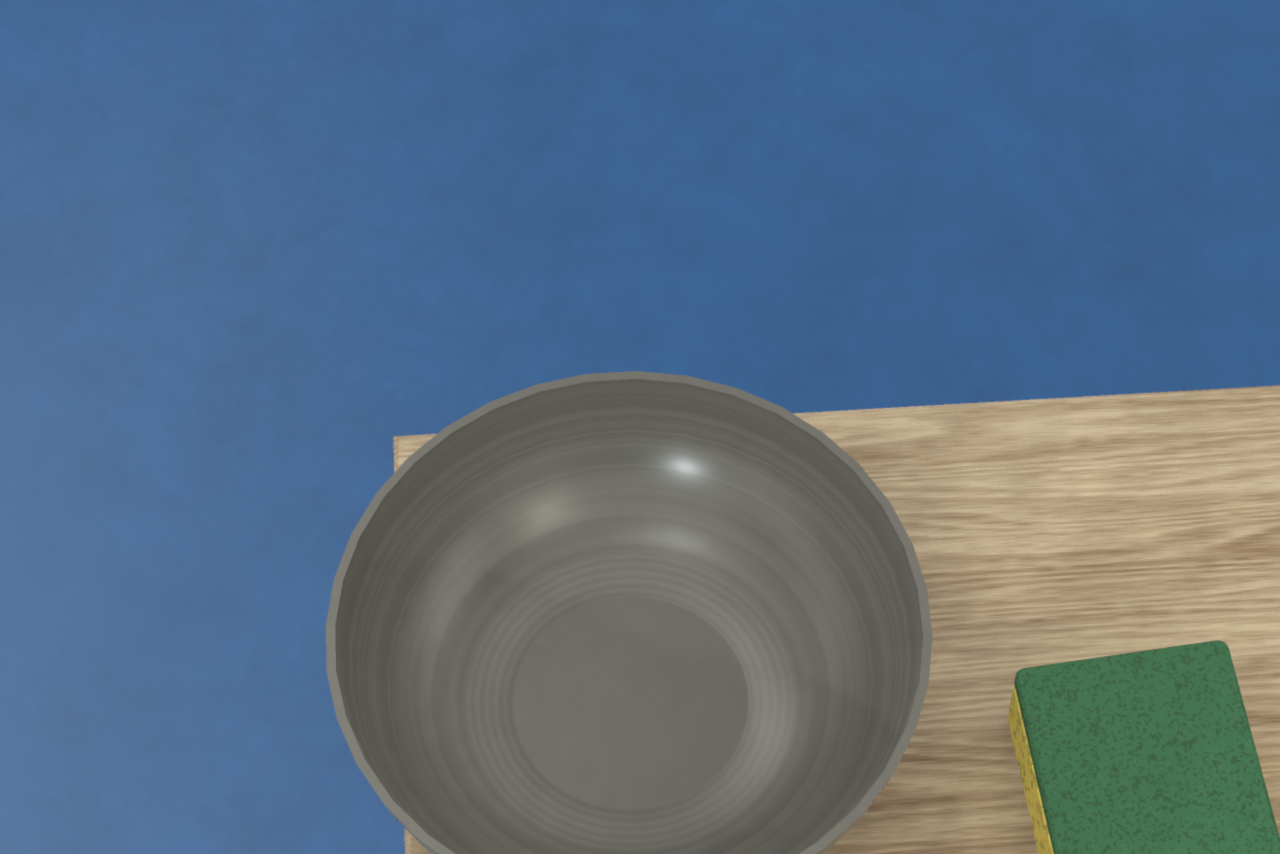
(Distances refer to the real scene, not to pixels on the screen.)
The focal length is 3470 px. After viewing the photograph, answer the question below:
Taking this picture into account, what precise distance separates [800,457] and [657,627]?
7.6cm

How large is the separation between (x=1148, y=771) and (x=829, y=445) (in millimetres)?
149

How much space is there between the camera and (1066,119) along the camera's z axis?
2.176m

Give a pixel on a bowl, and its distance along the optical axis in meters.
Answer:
(629,627), 1.171 meters

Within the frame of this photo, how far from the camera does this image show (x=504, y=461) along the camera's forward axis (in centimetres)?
117.0

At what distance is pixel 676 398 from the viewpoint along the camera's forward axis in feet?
3.820

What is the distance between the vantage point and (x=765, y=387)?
2.079 meters

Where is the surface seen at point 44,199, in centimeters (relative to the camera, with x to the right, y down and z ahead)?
(-36.9, -14.1, 215.4)

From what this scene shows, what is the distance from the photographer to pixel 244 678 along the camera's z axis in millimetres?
1985

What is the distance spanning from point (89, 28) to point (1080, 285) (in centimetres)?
65.1

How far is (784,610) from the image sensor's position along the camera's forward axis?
1.167 m

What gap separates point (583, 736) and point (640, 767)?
0.022 m

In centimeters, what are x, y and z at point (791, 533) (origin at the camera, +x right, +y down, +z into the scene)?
(5.1, 3.6, 116.8)

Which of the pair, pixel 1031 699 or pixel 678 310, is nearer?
pixel 1031 699

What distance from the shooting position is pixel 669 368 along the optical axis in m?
2.087

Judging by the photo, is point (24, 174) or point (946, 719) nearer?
point (946, 719)

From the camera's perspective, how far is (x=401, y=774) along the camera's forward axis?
3.666ft

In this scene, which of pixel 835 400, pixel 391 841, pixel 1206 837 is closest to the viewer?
pixel 1206 837
